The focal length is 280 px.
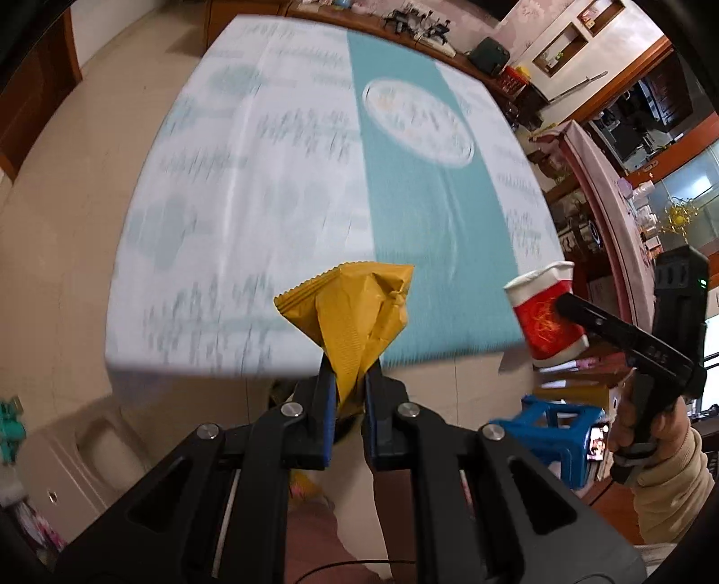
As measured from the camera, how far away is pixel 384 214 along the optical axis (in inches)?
11.68

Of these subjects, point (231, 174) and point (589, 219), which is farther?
point (589, 219)

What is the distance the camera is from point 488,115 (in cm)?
51.3

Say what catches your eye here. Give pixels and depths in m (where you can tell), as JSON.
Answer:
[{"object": "table", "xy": [252, 189], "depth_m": 0.247}, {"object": "paper cup", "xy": [546, 315]}, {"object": "blue plastic stool", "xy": [557, 431]}, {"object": "crumpled yellow snack wrapper", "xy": [355, 310], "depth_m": 0.106}]

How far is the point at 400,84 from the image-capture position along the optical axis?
1.349 feet

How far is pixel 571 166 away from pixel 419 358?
1439 millimetres

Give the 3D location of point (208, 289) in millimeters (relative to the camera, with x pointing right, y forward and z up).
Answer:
(-121, 206, -4)

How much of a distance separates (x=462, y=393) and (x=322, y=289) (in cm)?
113.6

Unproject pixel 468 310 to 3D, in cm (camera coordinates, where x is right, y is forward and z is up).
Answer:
(13.0, 30.2, -3.0)

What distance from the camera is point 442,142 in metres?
0.389

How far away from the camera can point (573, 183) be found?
1077 mm

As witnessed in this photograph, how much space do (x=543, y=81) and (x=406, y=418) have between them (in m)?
3.234

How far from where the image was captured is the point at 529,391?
3.959 feet

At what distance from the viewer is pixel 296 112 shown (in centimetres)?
29.7

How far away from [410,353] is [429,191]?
0.677 ft

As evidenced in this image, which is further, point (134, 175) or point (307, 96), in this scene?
point (134, 175)

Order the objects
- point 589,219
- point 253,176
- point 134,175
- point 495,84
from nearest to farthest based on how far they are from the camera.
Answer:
point 253,176 → point 134,175 → point 589,219 → point 495,84

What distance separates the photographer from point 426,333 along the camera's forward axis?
0.273 m
